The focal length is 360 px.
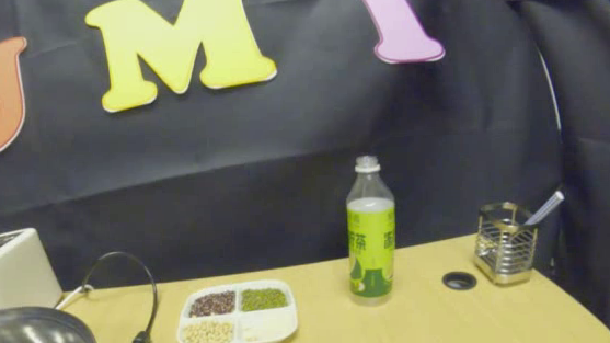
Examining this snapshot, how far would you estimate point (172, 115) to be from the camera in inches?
26.10

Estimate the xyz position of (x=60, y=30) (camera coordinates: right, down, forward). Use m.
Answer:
(-0.483, -0.393, 0.591)

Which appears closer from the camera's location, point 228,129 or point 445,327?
point 445,327

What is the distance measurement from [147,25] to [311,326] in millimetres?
702

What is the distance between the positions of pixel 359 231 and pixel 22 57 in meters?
0.773

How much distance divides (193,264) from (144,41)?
55.4 centimetres

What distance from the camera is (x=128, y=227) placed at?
0.650 meters

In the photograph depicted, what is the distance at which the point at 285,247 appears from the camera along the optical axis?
0.732m

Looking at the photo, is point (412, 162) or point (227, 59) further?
point (412, 162)

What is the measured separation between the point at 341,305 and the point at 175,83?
551mm

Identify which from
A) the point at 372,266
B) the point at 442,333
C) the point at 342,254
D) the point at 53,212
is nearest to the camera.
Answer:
the point at 442,333

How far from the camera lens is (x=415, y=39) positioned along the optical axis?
74.1 centimetres

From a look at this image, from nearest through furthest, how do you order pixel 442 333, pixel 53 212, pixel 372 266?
pixel 442 333
pixel 372 266
pixel 53 212

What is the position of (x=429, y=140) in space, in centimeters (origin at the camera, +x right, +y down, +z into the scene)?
(29.0, -8.9, 77.6)

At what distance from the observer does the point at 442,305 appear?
43.8 centimetres

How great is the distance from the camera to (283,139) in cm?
71.4

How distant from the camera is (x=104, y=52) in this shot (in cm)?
62.1

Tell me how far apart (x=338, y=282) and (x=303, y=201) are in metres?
0.239

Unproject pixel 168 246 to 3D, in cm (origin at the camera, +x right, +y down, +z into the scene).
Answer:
(-28.1, 17.4, 67.6)

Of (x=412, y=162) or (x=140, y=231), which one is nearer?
(x=140, y=231)

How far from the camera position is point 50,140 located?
592 millimetres

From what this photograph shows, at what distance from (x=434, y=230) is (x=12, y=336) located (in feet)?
2.745

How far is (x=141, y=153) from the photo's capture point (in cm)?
65.1
